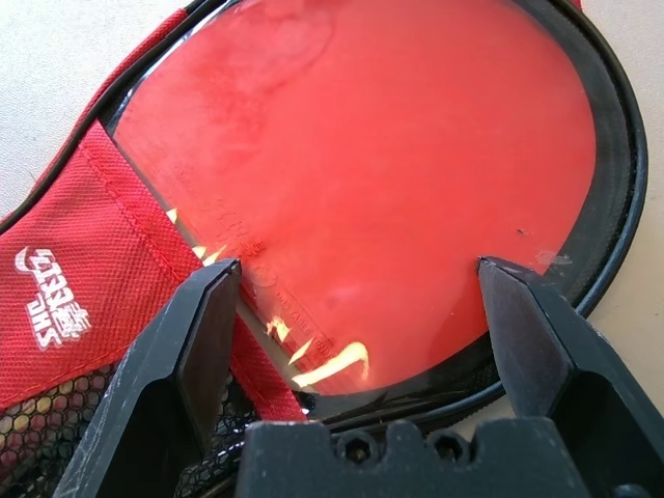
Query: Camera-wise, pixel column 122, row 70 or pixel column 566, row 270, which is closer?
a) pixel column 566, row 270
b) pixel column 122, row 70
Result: a
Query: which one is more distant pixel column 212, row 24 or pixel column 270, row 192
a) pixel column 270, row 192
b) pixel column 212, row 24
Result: b
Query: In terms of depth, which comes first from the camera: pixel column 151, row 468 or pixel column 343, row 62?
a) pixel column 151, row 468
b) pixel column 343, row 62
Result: a
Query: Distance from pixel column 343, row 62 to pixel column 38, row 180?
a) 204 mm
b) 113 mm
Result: b
